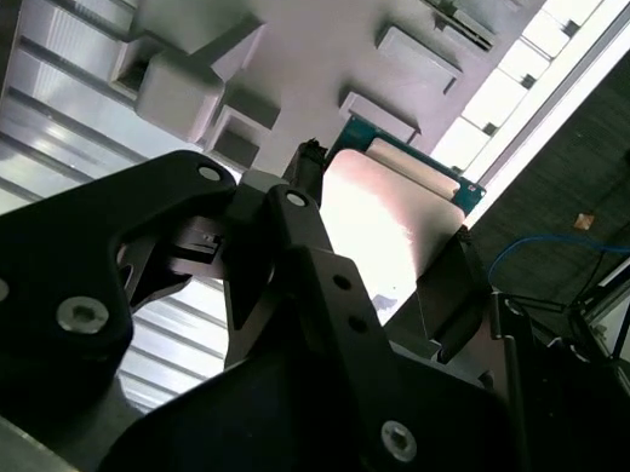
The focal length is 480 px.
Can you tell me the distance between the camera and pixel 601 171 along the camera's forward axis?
44.80 inches

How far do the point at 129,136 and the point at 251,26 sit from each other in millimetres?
132

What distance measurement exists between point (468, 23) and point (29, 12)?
0.281 metres

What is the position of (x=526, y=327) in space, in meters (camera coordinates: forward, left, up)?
(0.111, -0.050, -0.022)

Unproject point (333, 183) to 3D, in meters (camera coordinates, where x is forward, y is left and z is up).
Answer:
(0.139, -0.006, 0.015)

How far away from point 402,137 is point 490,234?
3.353ft

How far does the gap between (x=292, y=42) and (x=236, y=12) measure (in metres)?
0.039

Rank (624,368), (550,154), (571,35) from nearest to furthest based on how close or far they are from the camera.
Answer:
(571,35)
(550,154)
(624,368)

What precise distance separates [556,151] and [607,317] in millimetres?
471

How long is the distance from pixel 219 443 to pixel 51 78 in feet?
1.177

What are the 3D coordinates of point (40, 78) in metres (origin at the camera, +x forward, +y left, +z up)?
(0.345, 0.192, 0.111)

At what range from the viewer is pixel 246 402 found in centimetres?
6.8

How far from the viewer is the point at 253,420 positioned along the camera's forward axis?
66mm

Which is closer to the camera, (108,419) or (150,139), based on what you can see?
(108,419)

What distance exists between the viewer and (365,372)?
0.071 metres

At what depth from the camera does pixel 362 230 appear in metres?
0.147

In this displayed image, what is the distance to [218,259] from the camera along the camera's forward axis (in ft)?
0.362

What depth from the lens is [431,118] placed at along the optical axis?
32.8 centimetres

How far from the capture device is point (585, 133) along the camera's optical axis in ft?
3.594

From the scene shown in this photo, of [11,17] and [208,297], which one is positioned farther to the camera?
[208,297]

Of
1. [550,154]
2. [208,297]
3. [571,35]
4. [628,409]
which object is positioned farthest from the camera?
[550,154]

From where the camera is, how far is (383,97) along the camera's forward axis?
323mm

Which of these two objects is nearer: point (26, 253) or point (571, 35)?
point (26, 253)
